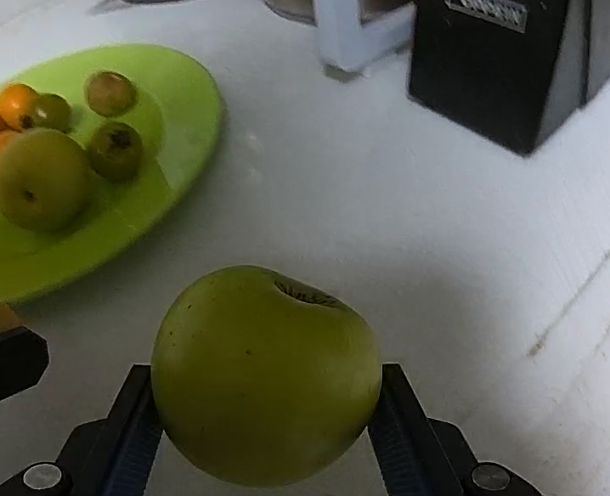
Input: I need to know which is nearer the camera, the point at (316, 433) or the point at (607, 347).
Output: the point at (316, 433)
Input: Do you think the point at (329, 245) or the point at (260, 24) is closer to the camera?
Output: the point at (329, 245)
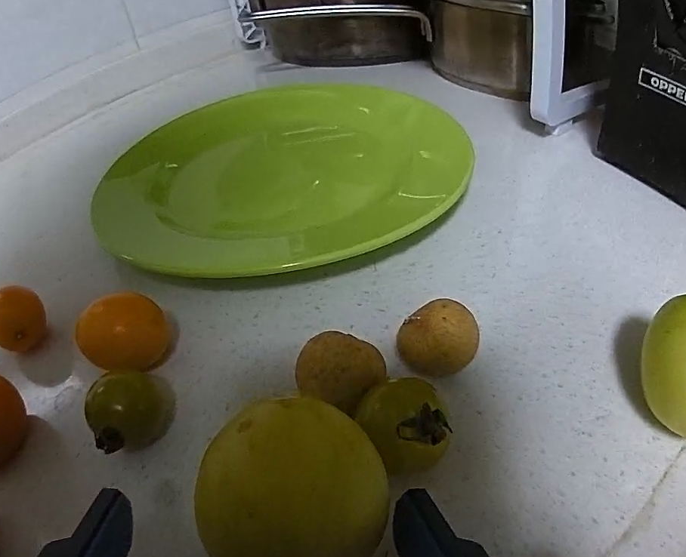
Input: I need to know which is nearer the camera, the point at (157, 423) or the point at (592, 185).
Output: the point at (157, 423)
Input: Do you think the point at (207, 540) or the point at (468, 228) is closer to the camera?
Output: the point at (207, 540)
